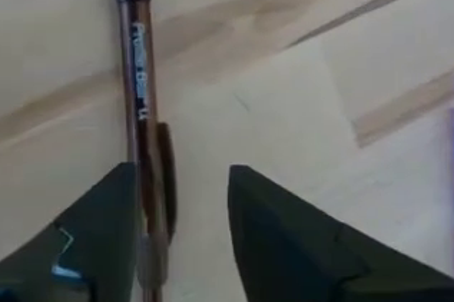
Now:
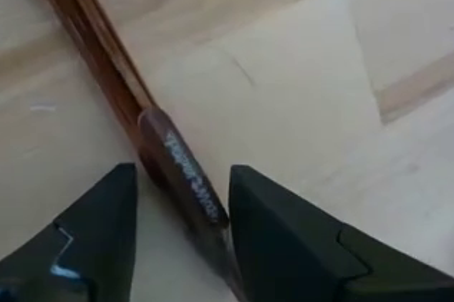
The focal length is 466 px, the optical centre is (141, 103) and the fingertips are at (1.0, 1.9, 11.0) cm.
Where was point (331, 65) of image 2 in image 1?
[313, 99]
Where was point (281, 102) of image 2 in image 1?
[273, 127]
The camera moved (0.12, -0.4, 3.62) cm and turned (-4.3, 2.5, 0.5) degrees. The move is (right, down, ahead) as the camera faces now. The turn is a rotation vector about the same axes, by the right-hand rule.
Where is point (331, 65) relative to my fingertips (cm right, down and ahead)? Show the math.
Same point in image 1: (313, 99)
Lens distortion: small
With the camera's turn undone = (313, 99) rotated by (4.3, -2.5, -0.5) degrees = (291, 63)
Shift in x = 291 - 331 = -40 px
Pixels from centre = 291 - 141 = 150 px
Depth = (focal length * move right - pixels from centre * move ahead) / shift = (466 * 0.12 - 150 * 3.62) / (-40) = (55.92 - 543) / (-40) = -487.08 / (-40) = 12.2 cm
Right of the camera = (x - centre x) * depth / focal length = (331 - 141) * 12.2 / 466 = 5.0 cm
Down from the camera = (y - centre y) * depth / focal length = (65 - 103) * 12.2 / 466 = -1.0 cm
Offset = (right, down, depth) - fingertips = (5.0, -1.0, 12.2) - (1.0, 1.9, 11.0) = (4.0, -2.9, 1.2) cm
Is that point where the fingertips would close? no
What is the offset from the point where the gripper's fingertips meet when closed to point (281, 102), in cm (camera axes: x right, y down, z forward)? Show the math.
Same point in image 1: (273, 127)
Lens distortion: small
With the camera's turn undone = (273, 127) rotated by (4.3, -2.5, -0.5) degrees = (251, 91)
Shift in x = 251 - 281 = -30 px
Pixels from centre = 251 - 141 = 110 px
Depth = (focal length * move right - pixels from centre * move ahead) / shift = (466 * 0.12 - 110 * 3.62) / (-30) = (55.92 - 398.2) / (-30) = -342.28 / (-30) = 11.4 cm
Right of the camera = (x - centre x) * depth / focal length = (281 - 141) * 11.4 / 466 = 3.4 cm
Down from the camera = (y - centre y) * depth / focal length = (102 - 103) * 11.4 / 466 = 0.0 cm
Offset = (right, down, depth) - fingertips = (3.4, 0.0, 11.4) - (1.0, 1.9, 11.0) = (2.4, -1.9, 0.4) cm
Is that point where the fingertips would close? maybe
